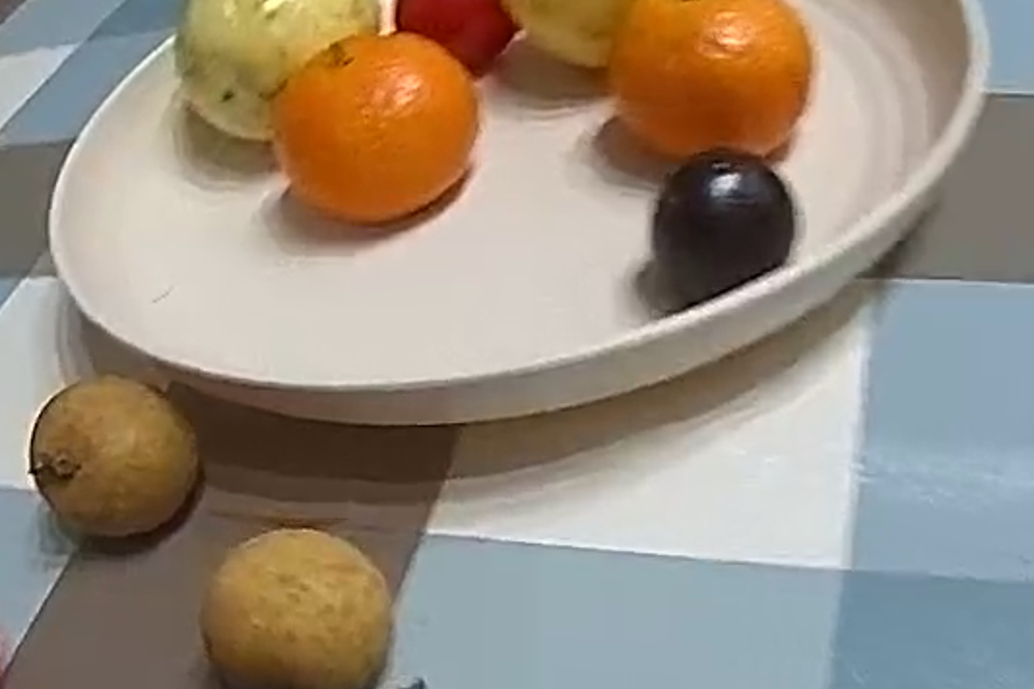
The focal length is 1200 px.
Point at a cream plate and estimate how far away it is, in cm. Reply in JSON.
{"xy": [491, 305], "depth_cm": 22.0}
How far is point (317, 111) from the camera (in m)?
0.232
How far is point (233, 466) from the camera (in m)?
0.215
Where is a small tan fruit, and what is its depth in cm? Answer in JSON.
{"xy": [113, 445], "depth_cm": 19.3}
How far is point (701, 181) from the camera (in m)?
0.190
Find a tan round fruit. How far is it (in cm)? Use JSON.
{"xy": [297, 612], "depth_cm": 15.9}
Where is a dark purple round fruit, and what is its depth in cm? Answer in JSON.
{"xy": [728, 218], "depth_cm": 18.8}
